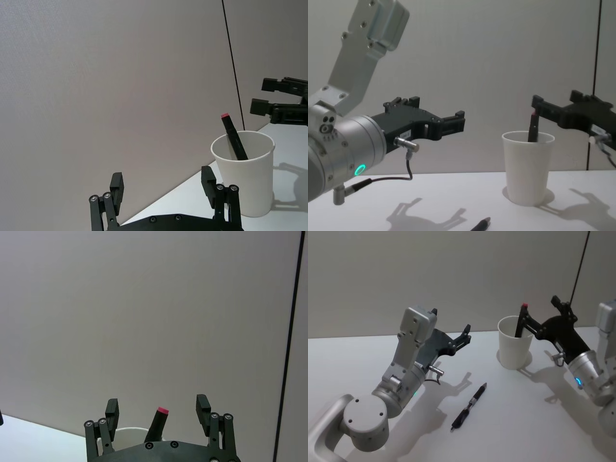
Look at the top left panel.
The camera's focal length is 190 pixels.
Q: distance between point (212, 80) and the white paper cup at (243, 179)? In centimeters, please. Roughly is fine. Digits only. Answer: 23
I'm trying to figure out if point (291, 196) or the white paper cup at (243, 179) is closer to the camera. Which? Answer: white paper cup at (243, 179)
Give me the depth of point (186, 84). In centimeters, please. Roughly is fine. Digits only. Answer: 39
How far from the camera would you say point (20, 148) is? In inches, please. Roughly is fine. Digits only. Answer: 10
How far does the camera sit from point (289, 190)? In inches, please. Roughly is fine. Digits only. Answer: 13
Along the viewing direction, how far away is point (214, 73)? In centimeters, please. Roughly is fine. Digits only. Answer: 42
